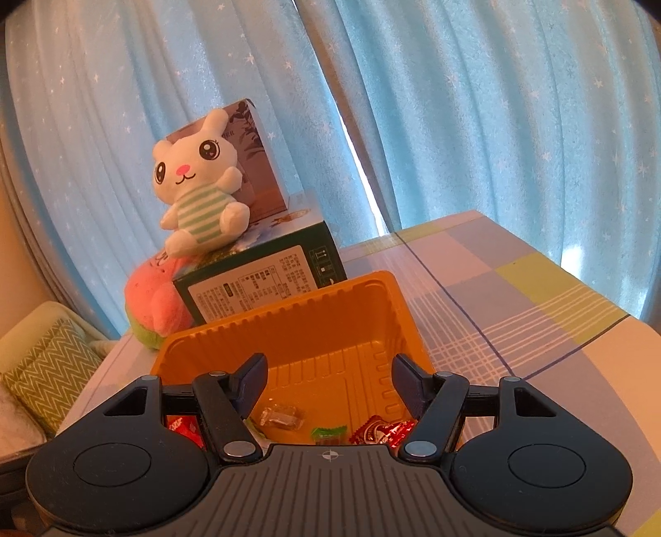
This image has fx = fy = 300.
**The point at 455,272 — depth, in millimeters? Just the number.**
396

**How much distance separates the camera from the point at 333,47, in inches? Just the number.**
17.2

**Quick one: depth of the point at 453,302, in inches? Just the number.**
13.6

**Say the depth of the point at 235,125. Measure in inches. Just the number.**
15.3

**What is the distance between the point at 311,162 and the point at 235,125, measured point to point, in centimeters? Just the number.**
19.8

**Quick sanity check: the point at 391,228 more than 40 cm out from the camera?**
Yes

